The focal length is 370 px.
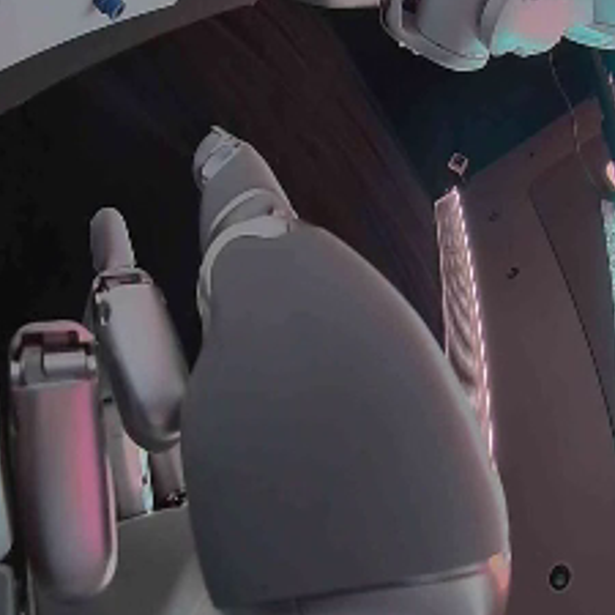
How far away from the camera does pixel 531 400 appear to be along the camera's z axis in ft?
4.840

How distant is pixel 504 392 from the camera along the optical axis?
1.588 meters

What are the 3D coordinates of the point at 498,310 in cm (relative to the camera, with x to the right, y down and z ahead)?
(102.2, 1.8, 186.7)

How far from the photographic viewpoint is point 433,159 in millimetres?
2607

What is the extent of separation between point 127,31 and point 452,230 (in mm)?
2462

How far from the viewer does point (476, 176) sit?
8.719ft

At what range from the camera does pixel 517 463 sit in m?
1.366

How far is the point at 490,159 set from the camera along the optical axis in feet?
8.536

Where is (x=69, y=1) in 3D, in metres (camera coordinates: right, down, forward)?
(-0.168, -0.188, 0.196)

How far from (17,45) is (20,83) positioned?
0.064 meters

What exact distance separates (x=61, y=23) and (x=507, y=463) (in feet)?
5.610

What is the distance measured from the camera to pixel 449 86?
7.828 ft

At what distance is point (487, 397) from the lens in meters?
1.624

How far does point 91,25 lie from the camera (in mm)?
251

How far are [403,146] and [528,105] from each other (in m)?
1.032

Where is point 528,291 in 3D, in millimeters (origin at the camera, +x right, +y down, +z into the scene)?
(1167, -57, 1795)

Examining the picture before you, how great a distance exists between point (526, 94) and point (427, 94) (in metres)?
0.787
